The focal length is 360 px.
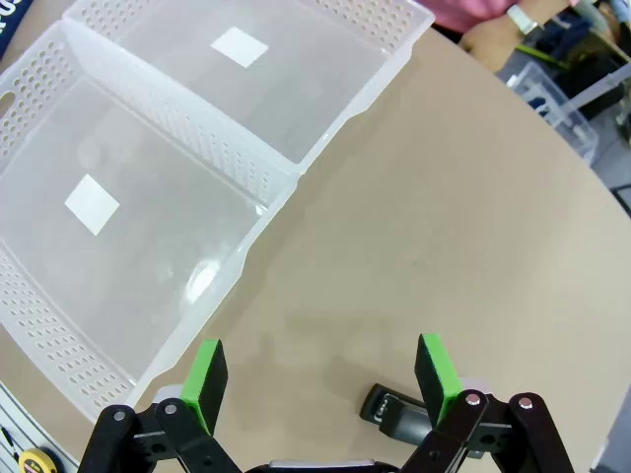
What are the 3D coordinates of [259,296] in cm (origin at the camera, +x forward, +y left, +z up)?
(28.2, 4.5, -4.2)

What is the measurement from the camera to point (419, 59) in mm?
343

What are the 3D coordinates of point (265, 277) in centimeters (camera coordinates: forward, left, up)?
(28.6, 4.0, -2.7)

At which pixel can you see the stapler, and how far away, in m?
(394, 415), 0.236 m

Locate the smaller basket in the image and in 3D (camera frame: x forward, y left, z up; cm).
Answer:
(365, 100), at (24.4, -3.6, 10.4)

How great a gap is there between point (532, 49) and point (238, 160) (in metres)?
2.06

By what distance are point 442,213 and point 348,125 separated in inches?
4.66

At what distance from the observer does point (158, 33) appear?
309 mm

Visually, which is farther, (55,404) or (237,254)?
(55,404)

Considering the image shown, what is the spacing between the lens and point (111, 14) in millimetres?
274

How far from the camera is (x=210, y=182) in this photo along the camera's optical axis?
0.950 ft

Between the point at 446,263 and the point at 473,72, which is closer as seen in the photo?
the point at 446,263

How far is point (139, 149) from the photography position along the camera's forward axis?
286mm

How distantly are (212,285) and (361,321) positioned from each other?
0.443 ft

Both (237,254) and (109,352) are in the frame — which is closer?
(237,254)

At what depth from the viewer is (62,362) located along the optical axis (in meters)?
0.20

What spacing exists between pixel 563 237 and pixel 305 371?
0.31m

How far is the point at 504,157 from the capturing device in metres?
0.34

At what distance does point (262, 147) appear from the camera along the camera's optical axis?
0.23m

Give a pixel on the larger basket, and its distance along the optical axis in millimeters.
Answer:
[59, 335], 228 millimeters
